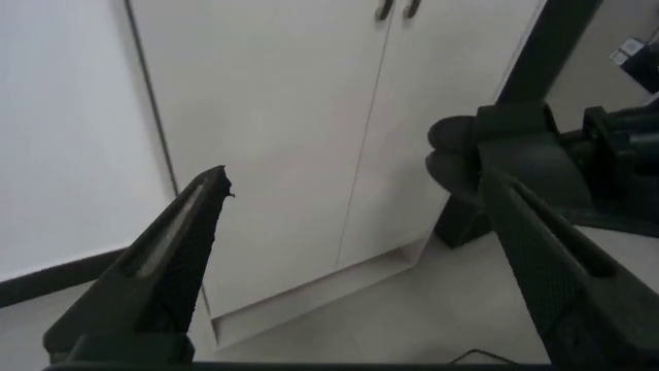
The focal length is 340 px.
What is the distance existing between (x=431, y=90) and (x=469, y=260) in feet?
2.167

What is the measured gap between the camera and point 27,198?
0.593 m

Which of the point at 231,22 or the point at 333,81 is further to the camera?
the point at 333,81

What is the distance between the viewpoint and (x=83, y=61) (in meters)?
0.515

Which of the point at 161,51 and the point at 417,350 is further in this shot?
the point at 417,350

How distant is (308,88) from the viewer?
39.7 cm

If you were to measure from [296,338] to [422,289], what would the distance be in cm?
36.6

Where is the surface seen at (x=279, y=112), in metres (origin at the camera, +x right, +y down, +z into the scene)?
(-0.055, -0.090, 0.397)

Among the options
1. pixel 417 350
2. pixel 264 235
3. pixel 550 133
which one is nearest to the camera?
pixel 550 133

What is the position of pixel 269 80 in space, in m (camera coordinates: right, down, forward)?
(-0.062, -0.118, 0.364)

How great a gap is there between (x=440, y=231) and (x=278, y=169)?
73.6 centimetres

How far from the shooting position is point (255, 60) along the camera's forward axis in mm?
341

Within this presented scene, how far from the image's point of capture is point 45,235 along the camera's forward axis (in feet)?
2.141

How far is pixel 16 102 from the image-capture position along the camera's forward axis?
1.656 feet

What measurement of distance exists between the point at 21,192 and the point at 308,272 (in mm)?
535

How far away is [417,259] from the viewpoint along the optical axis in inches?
37.15

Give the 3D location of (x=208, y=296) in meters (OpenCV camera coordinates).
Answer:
(-0.196, 0.178, 0.559)

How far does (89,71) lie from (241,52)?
0.357 metres

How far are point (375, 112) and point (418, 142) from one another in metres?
0.133

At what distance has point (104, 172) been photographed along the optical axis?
2.080 feet

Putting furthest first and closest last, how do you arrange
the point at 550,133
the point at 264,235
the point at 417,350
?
the point at 417,350
the point at 264,235
the point at 550,133

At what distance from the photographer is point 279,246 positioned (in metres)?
0.578

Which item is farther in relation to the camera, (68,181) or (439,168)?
(68,181)
